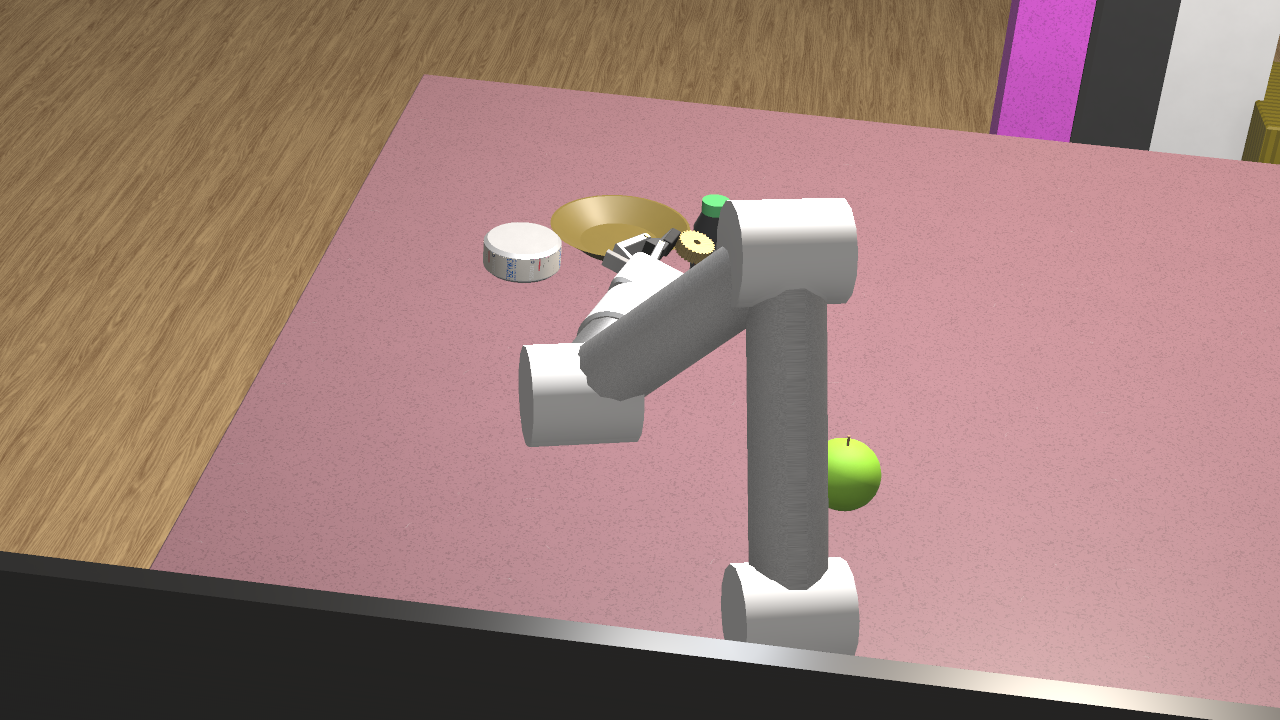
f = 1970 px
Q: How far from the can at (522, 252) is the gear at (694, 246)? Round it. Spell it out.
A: forty-two centimetres
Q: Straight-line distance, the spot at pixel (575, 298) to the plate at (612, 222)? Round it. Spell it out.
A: eighteen centimetres
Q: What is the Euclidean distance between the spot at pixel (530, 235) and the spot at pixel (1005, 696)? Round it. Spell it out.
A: one hundred four centimetres
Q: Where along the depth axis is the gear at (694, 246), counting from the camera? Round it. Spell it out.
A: one hundred seventy-four centimetres
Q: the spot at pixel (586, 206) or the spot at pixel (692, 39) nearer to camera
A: the spot at pixel (586, 206)
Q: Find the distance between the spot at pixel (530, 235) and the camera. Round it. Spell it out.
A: two hundred sixteen centimetres
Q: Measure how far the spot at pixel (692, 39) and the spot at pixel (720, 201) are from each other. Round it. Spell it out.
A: three hundred two centimetres
